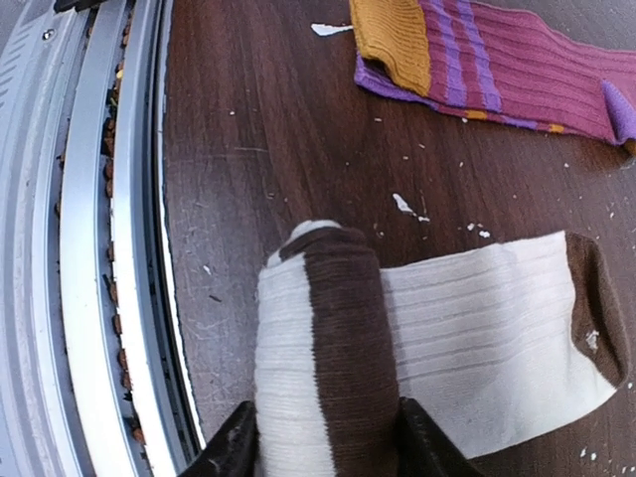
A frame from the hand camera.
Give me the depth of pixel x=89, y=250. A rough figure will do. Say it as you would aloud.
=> Twelve centimetres.
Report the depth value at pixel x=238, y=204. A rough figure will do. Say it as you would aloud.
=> Thirteen centimetres.
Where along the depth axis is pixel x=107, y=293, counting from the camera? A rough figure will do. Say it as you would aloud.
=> Eleven centimetres.
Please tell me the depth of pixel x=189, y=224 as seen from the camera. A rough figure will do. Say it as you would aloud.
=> Twelve centimetres.
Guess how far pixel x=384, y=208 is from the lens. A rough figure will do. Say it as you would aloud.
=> Thirteen centimetres.
